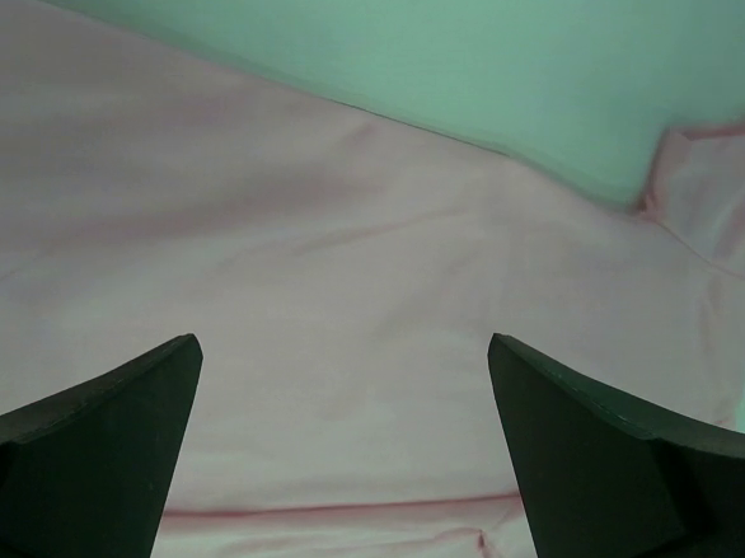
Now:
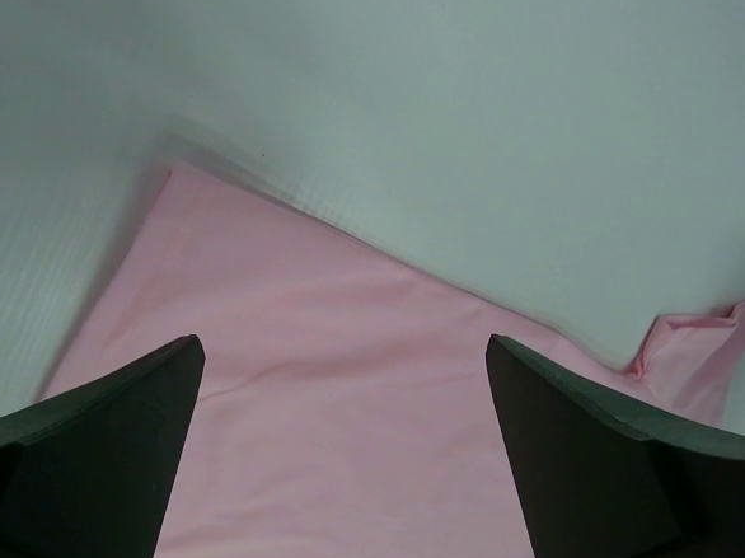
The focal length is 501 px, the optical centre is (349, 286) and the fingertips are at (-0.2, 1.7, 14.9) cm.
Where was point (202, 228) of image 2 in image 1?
out of view
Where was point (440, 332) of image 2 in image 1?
[319, 164]
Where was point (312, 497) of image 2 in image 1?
[209, 401]
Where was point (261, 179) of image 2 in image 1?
out of view
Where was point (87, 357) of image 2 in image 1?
out of view
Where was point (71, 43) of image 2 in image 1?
out of view
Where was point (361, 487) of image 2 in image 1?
[275, 385]
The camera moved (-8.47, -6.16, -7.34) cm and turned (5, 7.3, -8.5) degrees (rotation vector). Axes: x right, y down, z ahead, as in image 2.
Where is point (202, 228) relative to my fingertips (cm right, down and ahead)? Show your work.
Same point in image 1: out of view, so can't triangulate
Estimated depth: about 20.7 cm
Right of the camera = (x - centre x) * depth / focal length = (202 - 349) * 20.7 / 501 = -6.1 cm
Down from the camera = (y - centre y) * depth / focal length = (228 - 286) * 20.7 / 501 = -2.4 cm
Offset = (right, down, depth) - fingertips = (-6.1, -2.4, 20.7) - (-0.2, 1.7, 14.9) = (-5.9, -4.1, 5.8) cm
If I closed now, would that point be between the fingertips? no
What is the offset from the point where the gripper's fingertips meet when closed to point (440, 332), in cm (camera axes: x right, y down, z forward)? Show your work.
Same point in image 1: (319, 164)
Lens distortion: small
Without the rotation = (319, 164) rotated by (-5, -7.3, 8.5) degrees = (271, 200)
Shift in x = 271 - 440 = -169 px
Pixels from centre = 271 - 349 = -78 px
Depth = (focal length * move right - pixels from centre * move ahead) / shift = (501 * (-8.47) - (-78) * (-7.34)) / (-169) = (-4243.47 - 572.52) / (-169) = -4815.99 / (-169) = 28.5 cm
Right of the camera = (x - centre x) * depth / focal length = (440 - 349) * 28.5 / 501 = 5.2 cm
Down from the camera = (y - centre y) * depth / focal length = (332 - 286) * 28.5 / 501 = 2.6 cm
Offset = (right, down, depth) - fingertips = (5.2, 2.6, 28.5) - (-0.2, 1.7, 14.9) = (5.4, 0.9, 13.6) cm
If I closed now, would that point be between the fingertips? no
